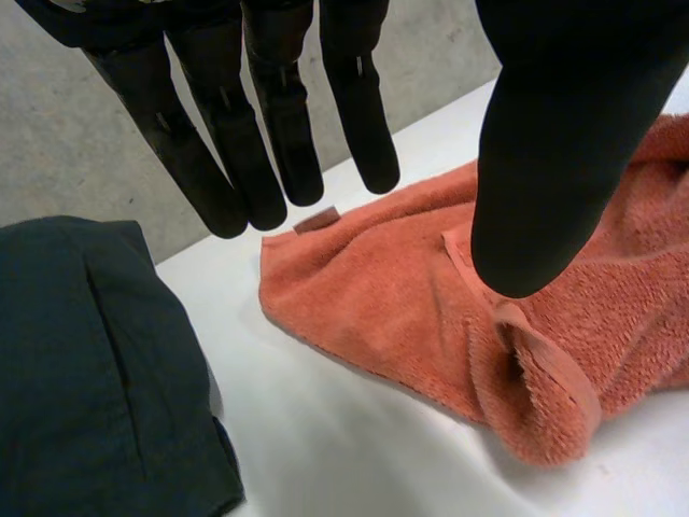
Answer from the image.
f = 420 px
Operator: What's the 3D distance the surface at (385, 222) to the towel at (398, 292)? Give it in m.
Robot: approximately 0.086 m
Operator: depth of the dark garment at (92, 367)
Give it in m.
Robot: approximately 0.245 m
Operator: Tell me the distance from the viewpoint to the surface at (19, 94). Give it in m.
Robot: approximately 0.524 m
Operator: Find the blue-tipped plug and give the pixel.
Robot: not in this picture
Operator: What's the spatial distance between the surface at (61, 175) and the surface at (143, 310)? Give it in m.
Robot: approximately 0.406 m
